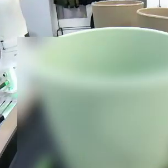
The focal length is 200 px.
The spot at pixel (156, 87) sits 85 mm from the camera.
Measured from the camera, the spot at pixel (25, 87) is 94 mm away.
Between the spot at pixel (95, 17) and the mint cup at (108, 127), the one more in the foreground is the mint cup at (108, 127).
The camera sees the spot at pixel (165, 157) at a depth of 79 mm.
Between the spot at pixel (95, 17) and the mint cup at (108, 127), the distance is 265 mm.
